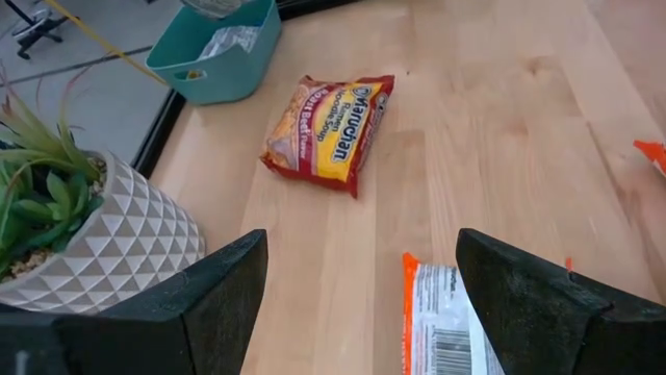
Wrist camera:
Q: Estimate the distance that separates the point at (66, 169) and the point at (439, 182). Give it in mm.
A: 300 mm or so.
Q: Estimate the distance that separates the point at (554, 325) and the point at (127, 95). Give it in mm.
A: 2823 mm or so.
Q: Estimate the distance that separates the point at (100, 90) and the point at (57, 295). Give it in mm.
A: 2903 mm or so.
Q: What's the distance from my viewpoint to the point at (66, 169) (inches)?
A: Somewhere near 9.7 in.
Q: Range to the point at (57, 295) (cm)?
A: The depth is 23.1 cm.
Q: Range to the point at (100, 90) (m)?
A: The camera is 2.519 m from the point at (100, 90).
